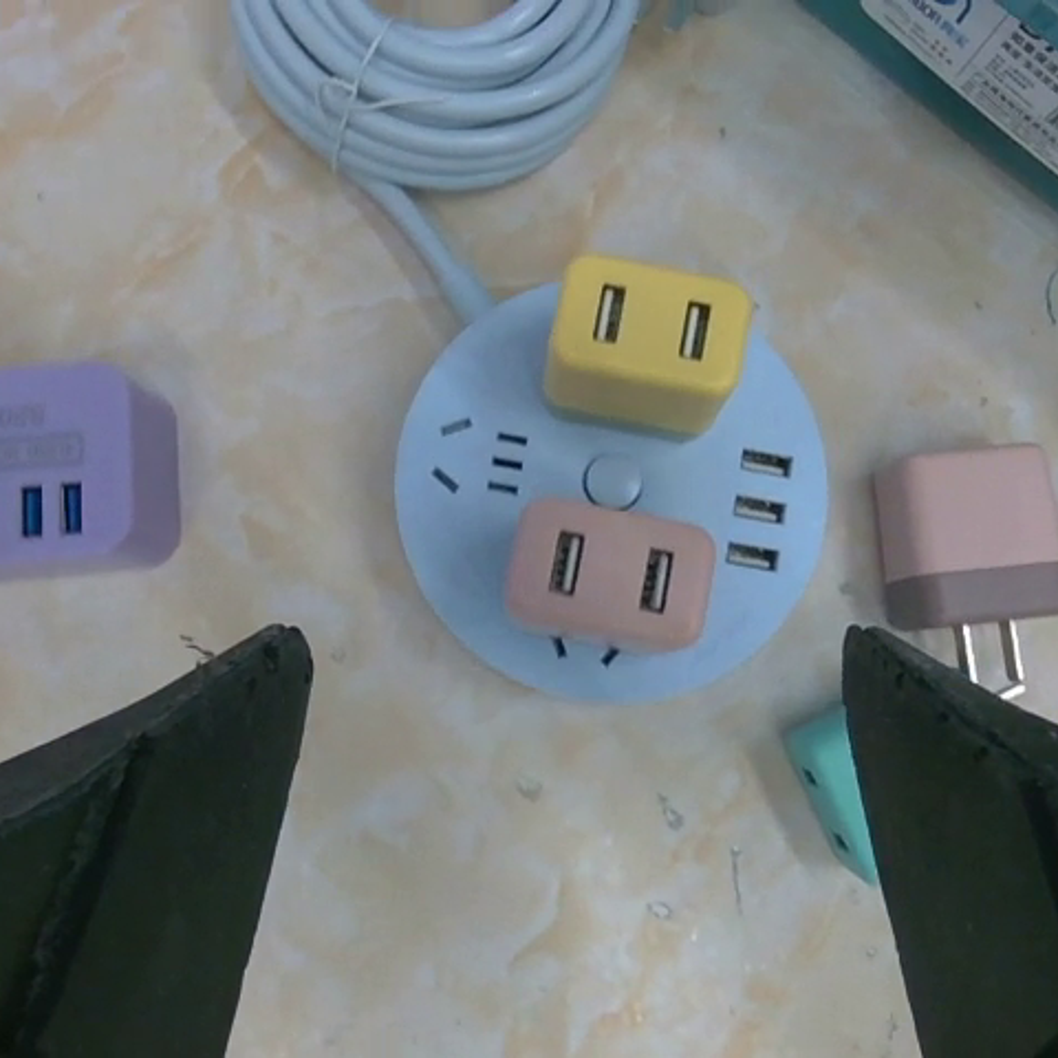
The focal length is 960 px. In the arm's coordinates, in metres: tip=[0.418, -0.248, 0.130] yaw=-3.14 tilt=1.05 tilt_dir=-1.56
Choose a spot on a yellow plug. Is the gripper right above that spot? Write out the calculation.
Yellow plug: at (644, 344)
Going straight down, the gripper lands at: (575, 672)
Error right in the image ≈ 0.014 m
Error up in the image ≈ 0.065 m
Image right, in the arm's axes = (cos(yaw), sin(yaw)) = (cos(-3.14), sin(-3.14)) = (-1.000, -0.002)
Image up, in the arm's axes = (-sin(yaw), cos(yaw)) = (0.002, -1.000)
Move = error right × image right + error up × image up = 0.014 × (-1.000, -0.002) + 0.065 × (0.002, -1.000) = (-0.014, -0.065) m
Target = tip + move = (0.418, -0.248) + (-0.014, -0.065) = (0.404, -0.313) m
Distance to move = √((-0.014)² + (-0.065)²) = 0.066 m
Lined up (within 0.02 m)? 0.066 ≥ 0.02, so no
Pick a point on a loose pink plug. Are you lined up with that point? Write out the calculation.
Loose pink plug: at (970, 536)
Going straight down, the gripper lands at: (575, 672)
Error right in the image ≈ 0.100 m
Error up in the image ≈ 0.035 m
Image right, in the arm's axes = (cos(yaw), sin(yaw)) = (cos(-3.14), sin(-3.14)) = (-1.000, -0.002)
Image up, in the arm's axes = (-sin(yaw), cos(yaw)) = (0.002, -1.000)
Move = error right × image right + error up × image up = 0.100 × (-1.000, -0.002) + 0.035 × (0.002, -1.000) = (-0.100, -0.035) m
Target = tip + move = (0.418, -0.248) + (-0.100, -0.035) = (0.318, -0.283) m
Distance to move = √((-0.100)² + (-0.035)²) = 0.106 m
Lined up (within 0.02 m)? 0.106 ≥ 0.02, so no
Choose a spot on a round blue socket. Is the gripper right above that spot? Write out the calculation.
Round blue socket: at (461, 530)
Going straight down, the gripper lands at: (575, 672)
Error right in the image ≈ -0.028 m
Error up in the image ≈ 0.034 m
Image right, in the arm's axes = (cos(yaw), sin(yaw)) = (cos(-3.14), sin(-3.14)) = (-1.000, -0.002)
Image up, in the arm's axes = (-sin(yaw), cos(yaw)) = (0.002, -1.000)
Move = error right × image right + error up × image up = -0.028 × (-1.000, -0.002) + 0.034 × (0.002, -1.000) = (0.028, -0.034) m
Target = tip + move = (0.418, -0.248) + (0.028, -0.034) = (0.446, -0.282) m
Distance to move = √(0.028² + (-0.034)²) = 0.044 m
Lined up (within 0.02 m)? 0.044 ≥ 0.02, so no
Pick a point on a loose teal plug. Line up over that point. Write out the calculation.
Loose teal plug: at (832, 785)
Going straight down, the gripper lands at: (575, 672)
Error right in the image ≈ 0.063 m
Error up in the image ≈ -0.027 m
Image right, in the arm's axes = (cos(yaw), sin(yaw)) = (cos(-3.14), sin(-3.14)) = (-1.000, -0.002)
Image up, in the arm's axes = (-sin(yaw), cos(yaw)) = (0.002, -1.000)
Move = error right × image right + error up × image up = 0.063 × (-1.000, -0.002) + (-0.027) × (0.002, -1.000) = (-0.063, 0.027) m
Target = tip + move = (0.418, -0.248) + (-0.063, 0.027) = (0.355, -0.221) m
Distance to move = √((-0.063)² + 0.027²) = 0.069 m
Lined up already (within 0.02 m)? 0.069 ≥ 0.02, so no
